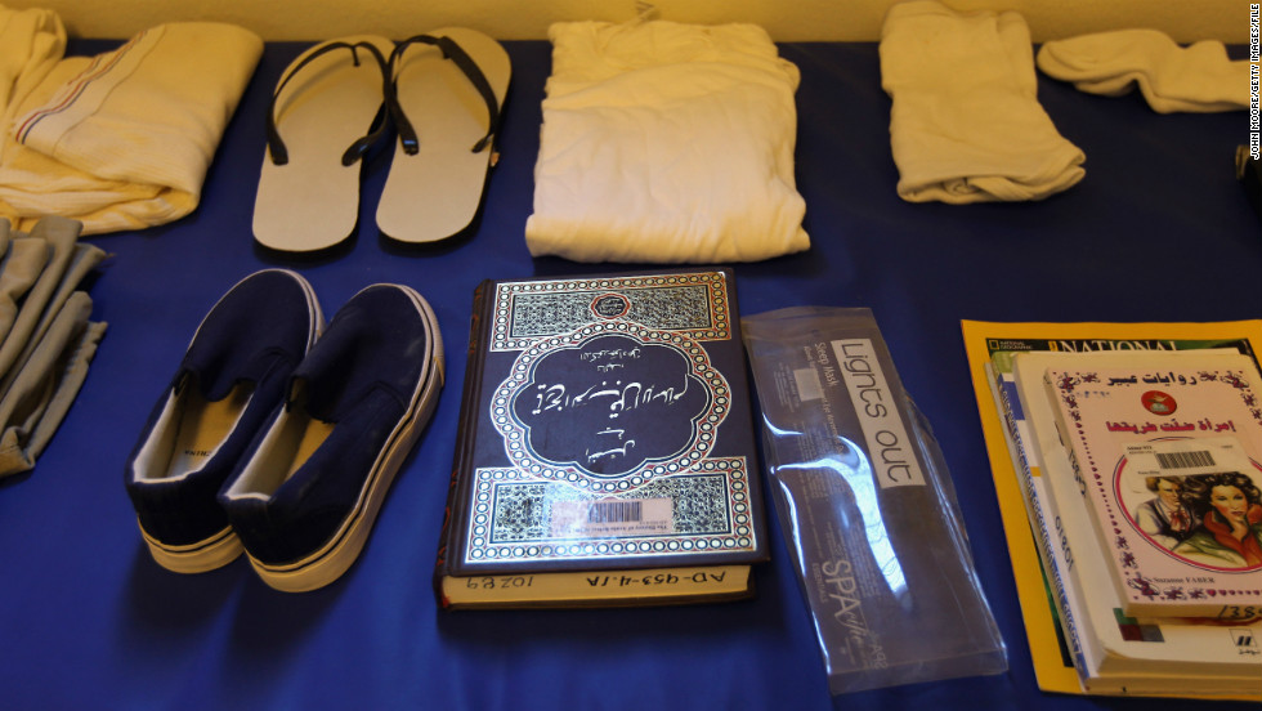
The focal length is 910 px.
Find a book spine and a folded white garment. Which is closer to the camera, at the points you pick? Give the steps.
Book spine: at (462, 442), depth ≈ 61.4 cm
Folded white garment: at (667, 147), depth ≈ 75.5 cm
Compare the depths: 61.4 < 75.5
Closer: book spine
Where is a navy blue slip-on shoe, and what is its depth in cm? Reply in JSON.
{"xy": [338, 439], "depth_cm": 57.9}
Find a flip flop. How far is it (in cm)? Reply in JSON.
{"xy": [442, 133], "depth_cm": 81.7}
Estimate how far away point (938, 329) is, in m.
0.685
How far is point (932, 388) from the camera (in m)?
0.651
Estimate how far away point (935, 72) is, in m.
0.823
